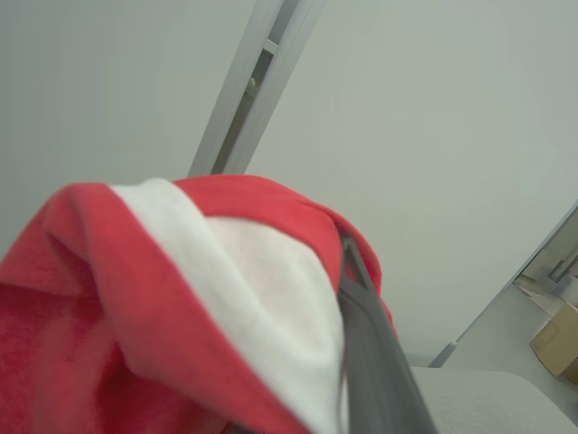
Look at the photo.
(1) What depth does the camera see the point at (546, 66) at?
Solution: 58.2 centimeters
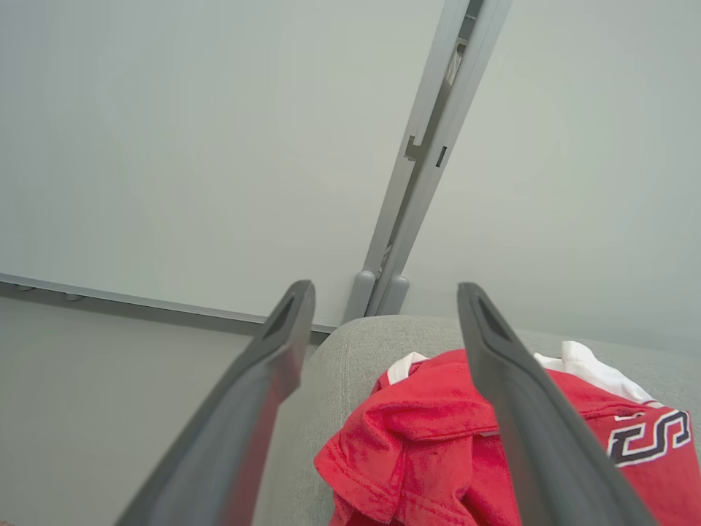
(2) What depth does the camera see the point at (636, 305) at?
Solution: 77.6 centimeters
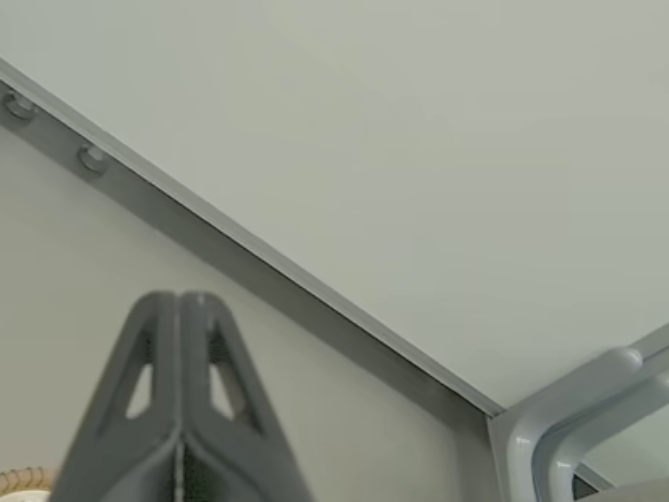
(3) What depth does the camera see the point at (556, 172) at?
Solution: 83.8 centimeters
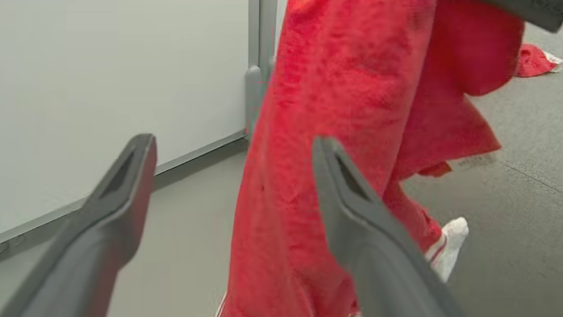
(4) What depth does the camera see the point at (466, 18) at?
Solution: 17.6 centimeters
